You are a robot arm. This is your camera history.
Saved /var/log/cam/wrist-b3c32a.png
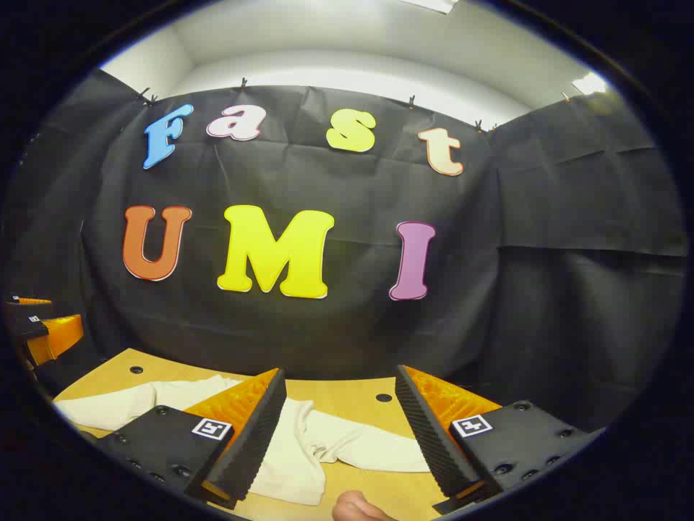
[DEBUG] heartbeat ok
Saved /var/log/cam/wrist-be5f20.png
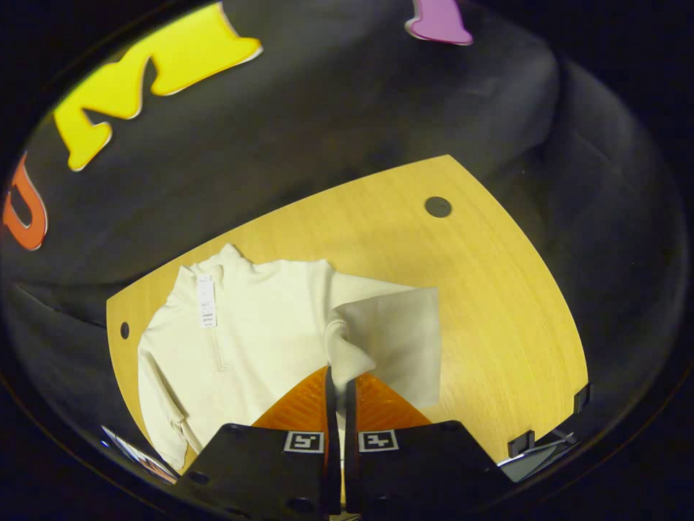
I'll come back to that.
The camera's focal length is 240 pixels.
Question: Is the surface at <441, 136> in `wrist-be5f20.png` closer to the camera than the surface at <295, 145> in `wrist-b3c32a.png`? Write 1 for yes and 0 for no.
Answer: 1

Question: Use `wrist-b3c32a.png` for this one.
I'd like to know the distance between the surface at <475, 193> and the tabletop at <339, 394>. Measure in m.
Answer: 1.166m.

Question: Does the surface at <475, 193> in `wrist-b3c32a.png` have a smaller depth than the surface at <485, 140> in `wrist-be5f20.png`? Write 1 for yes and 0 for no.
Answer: 0

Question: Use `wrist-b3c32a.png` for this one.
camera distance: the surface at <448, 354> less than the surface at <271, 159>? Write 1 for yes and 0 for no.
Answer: 0

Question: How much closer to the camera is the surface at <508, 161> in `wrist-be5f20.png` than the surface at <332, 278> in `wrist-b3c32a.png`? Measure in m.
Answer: 0.293m.

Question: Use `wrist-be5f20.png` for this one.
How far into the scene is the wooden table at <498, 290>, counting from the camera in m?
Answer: 0.356m.

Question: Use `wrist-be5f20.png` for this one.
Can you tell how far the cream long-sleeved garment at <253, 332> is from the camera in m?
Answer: 0.349m.

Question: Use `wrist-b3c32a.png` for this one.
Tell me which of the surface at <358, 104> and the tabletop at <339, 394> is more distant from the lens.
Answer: The surface at <358, 104>.

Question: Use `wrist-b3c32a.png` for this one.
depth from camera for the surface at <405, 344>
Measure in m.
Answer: 0.901m.

